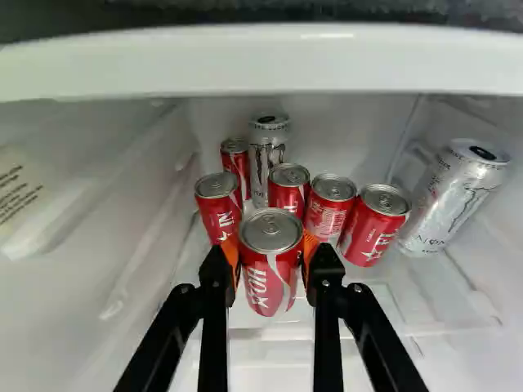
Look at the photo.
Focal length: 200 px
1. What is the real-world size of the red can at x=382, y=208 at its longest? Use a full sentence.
The span of the red can at x=382, y=208 along its longest direction is 4 inches.
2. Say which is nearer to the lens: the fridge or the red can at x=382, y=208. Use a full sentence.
From the camera's viewpoint, the closer of the fridge and the red can at x=382, y=208 is the fridge.
